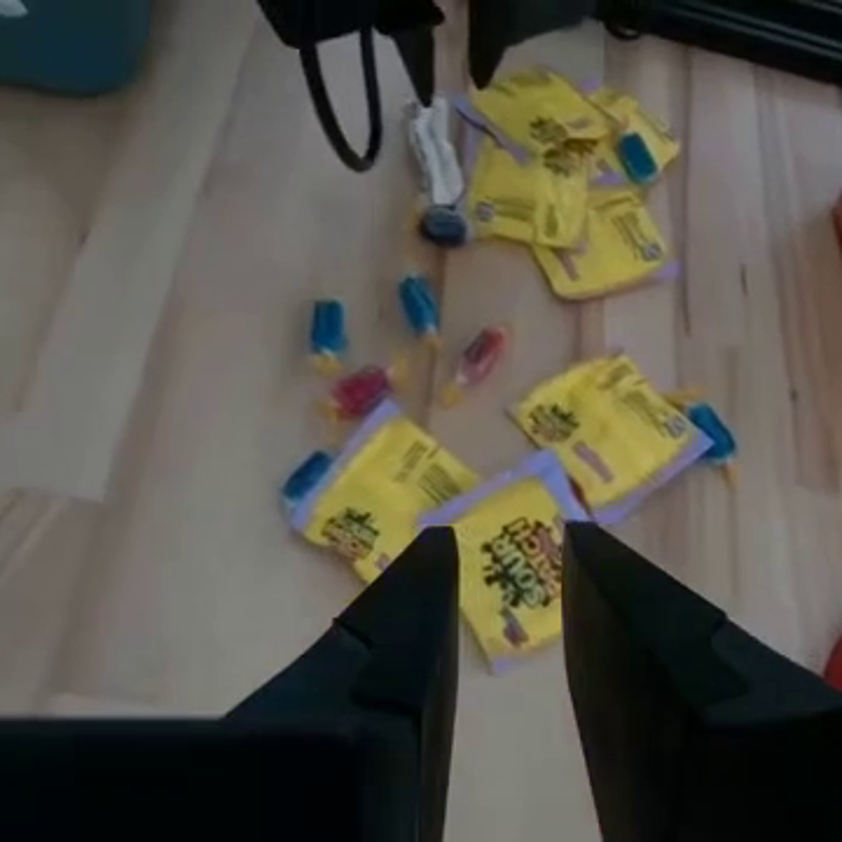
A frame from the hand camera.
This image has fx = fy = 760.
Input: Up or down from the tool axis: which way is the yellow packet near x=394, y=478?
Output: Down.
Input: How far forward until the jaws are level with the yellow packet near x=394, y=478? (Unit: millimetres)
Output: Roughly 222 mm.
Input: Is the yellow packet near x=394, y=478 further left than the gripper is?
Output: Yes.
